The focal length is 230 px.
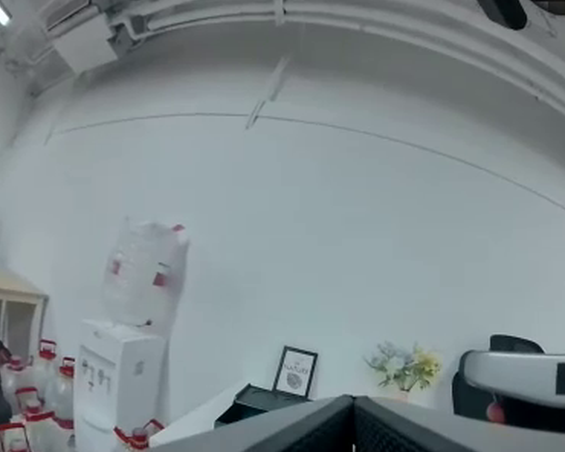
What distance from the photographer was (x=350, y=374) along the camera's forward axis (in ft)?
2.631

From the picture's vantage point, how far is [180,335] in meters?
1.033

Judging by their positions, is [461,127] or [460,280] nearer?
[460,280]

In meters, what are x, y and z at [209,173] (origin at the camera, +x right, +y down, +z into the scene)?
(-0.408, -0.300, 1.358)

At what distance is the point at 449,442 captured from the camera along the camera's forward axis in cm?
3.7

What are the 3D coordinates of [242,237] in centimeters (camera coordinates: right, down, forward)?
(-19.7, 5.3, 115.7)

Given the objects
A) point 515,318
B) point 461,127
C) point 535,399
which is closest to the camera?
point 535,399

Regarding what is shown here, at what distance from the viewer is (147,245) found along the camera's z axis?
0.981 m

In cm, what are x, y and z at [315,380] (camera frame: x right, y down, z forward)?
(11.2, 64.9, 82.4)

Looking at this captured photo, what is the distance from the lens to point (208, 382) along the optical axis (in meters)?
0.916

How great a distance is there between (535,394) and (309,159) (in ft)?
4.207

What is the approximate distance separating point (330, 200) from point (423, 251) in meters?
0.514

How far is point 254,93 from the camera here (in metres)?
1.566

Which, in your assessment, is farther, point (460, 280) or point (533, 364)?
point (460, 280)

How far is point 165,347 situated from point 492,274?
5.459 ft

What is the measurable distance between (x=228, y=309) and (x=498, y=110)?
87.55 inches

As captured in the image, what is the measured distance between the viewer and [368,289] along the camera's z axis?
0.930m

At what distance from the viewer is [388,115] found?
130.9 centimetres

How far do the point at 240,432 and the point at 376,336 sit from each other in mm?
964

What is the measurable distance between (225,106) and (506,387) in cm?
181.6

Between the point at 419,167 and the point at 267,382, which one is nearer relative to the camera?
the point at 267,382

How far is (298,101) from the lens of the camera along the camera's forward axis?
146.9cm

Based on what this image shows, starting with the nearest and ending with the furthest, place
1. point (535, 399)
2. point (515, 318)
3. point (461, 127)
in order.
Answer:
1. point (535, 399)
2. point (515, 318)
3. point (461, 127)
